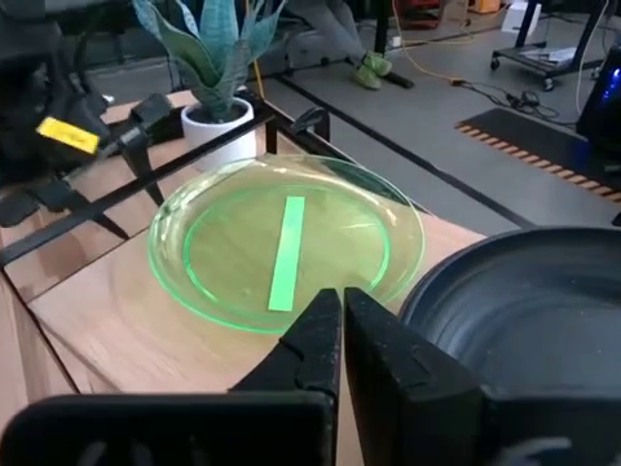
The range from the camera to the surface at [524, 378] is 0.181 metres.
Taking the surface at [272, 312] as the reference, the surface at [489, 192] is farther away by 1.897 metres.
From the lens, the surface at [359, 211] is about 0.272 metres away.
